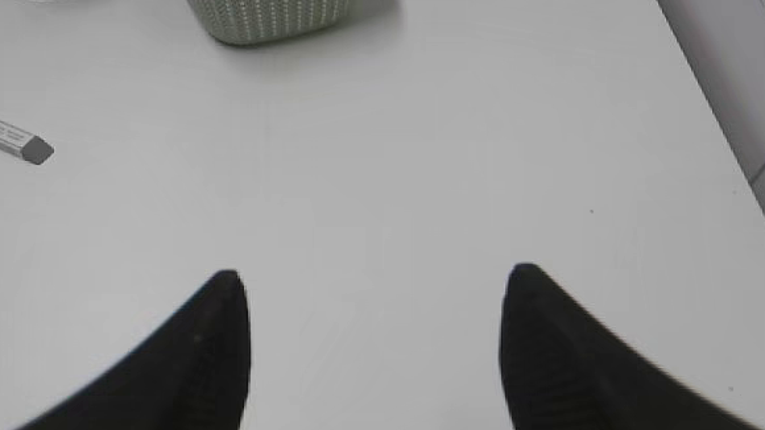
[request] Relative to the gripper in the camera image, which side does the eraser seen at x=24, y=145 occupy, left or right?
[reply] left
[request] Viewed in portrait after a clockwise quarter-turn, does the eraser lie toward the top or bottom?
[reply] top
